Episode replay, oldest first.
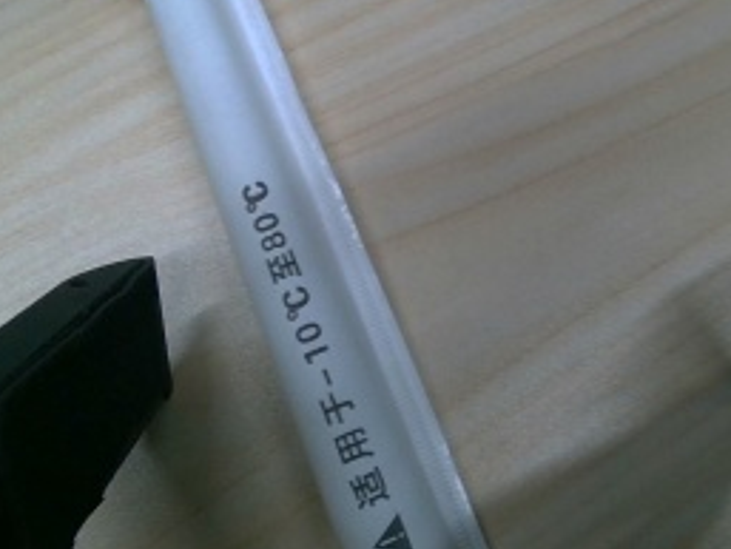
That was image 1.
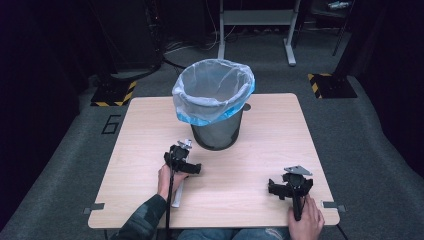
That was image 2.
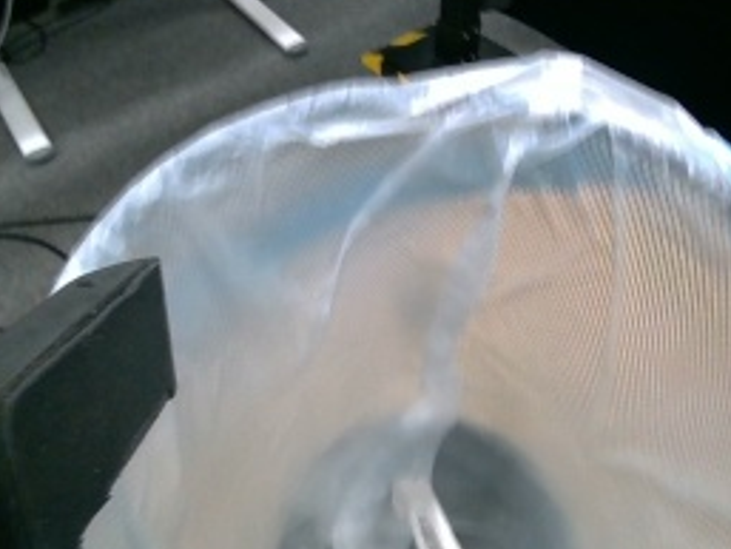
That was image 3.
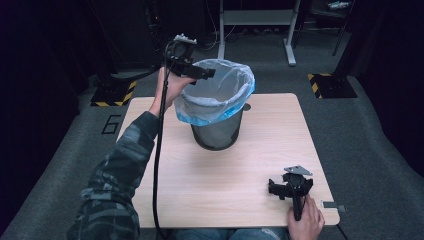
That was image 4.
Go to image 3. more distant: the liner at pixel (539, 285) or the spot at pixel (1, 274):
the spot at pixel (1, 274)
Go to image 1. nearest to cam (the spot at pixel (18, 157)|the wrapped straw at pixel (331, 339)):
the wrapped straw at pixel (331, 339)
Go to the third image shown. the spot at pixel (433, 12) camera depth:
78 inches
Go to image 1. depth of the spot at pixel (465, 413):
4 inches
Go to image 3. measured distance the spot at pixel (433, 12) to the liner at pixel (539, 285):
75 inches
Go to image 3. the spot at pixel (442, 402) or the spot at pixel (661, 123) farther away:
the spot at pixel (442, 402)
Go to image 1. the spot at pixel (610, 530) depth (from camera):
4 inches
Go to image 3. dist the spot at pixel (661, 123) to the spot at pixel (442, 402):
9 inches
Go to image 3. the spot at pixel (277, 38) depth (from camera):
73 inches
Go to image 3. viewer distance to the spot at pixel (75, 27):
78 inches
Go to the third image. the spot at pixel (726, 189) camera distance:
8 inches
